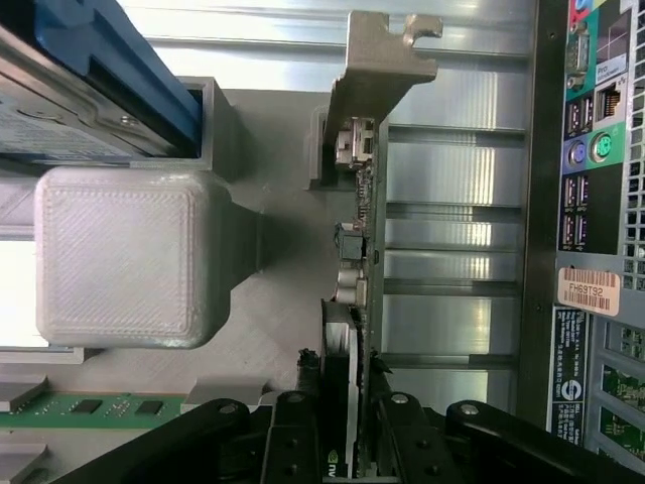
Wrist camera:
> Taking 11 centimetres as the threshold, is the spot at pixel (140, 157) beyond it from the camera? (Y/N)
Y.
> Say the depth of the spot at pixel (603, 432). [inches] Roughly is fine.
Its depth is about 7 inches.
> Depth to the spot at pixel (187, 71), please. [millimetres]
Roughly 202 millimetres from the viewpoint.
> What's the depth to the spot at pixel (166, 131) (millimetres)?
Approximately 133 millimetres.
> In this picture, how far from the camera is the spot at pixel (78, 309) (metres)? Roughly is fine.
It's roughly 0.06 metres from the lens.
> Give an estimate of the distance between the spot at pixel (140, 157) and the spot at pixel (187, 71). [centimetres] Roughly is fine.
Close to 7 centimetres.
